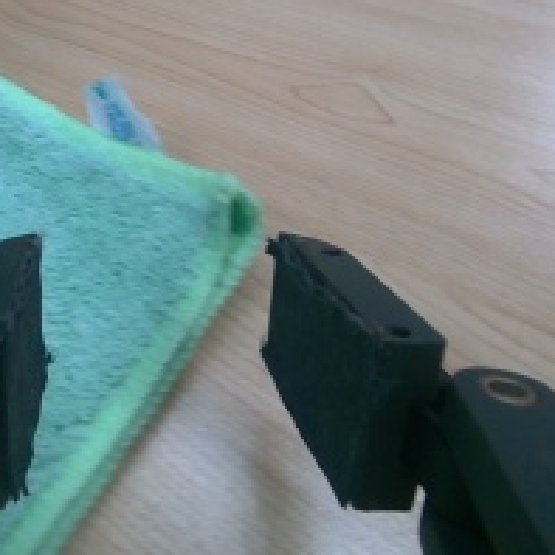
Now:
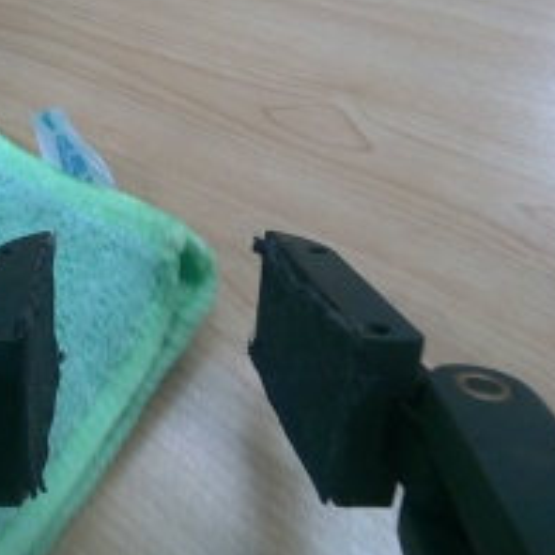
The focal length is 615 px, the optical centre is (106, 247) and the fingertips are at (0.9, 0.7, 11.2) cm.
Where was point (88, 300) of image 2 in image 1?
[143, 247]
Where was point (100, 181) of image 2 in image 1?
[148, 145]
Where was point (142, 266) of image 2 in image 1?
[193, 217]
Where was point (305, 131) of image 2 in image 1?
[331, 106]
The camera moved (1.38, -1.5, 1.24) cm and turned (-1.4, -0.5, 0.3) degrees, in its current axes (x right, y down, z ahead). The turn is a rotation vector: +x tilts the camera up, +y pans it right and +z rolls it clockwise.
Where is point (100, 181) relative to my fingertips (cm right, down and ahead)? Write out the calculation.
Match in image 1: (148, 145)
Lens distortion: small
With the camera's turn undone = (148, 145) rotated by (1.4, 0.5, -0.3) degrees = (153, 129)
Shift in x = 153 - 100 = 53 px
Pixels from centre = 153 - 106 = 47 px
Depth = (focal length × move right - pixels from centre × move ahead) / shift = (615 × 1.38 - 47 × 1.24) / 53 = (848.7 - 58.28) / 53 = 790.42 / 53 = 14.9 cm
Right of the camera = (x - centre x) × depth / focal length = (100 - 106) × 14.9 / 615 = -0.1 cm
Down from the camera = (y - centre y) × depth / focal length = (181 - 247) × 14.9 / 615 = -1.6 cm
Offset = (right, down, depth) - fingertips = (-0.1, -1.6, 14.9) - (0.9, 0.7, 11.2) = (-1.0, -2.3, 3.7) cm
If I closed now, would that point be between the fingertips? no
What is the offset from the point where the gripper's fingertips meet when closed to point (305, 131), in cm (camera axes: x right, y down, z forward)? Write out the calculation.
Match in image 1: (331, 106)
Lens distortion: small
With the camera's turn undone = (331, 106) rotated by (1.4, 0.5, -0.3) degrees = (338, 88)
Shift in y = 88 - 131 = -43 px
Pixels from centre = 88 - 247 = -159 px
Depth = (focal length × move down - pixels from centre × move ahead) / shift = (615 × (-1.5) - (-159) × 1.24) / (-43) = (-922.5 - (-197.16)) / (-43) = -725.34 / (-43) = 16.9 cm
Right of the camera = (x - centre x) × depth / focal length = (305 - 106) × 16.9 / 615 = 5.5 cm
Down from the camera = (y - centre y) × depth / focal length = (131 - 247) × 16.9 / 615 = -3.2 cm
Offset = (right, down, depth) - fingertips = (5.5, -3.2, 16.9) - (0.9, 0.7, 11.2) = (4.6, -3.9, 5.7) cm
If I closed now, would that point be between the fingertips? no
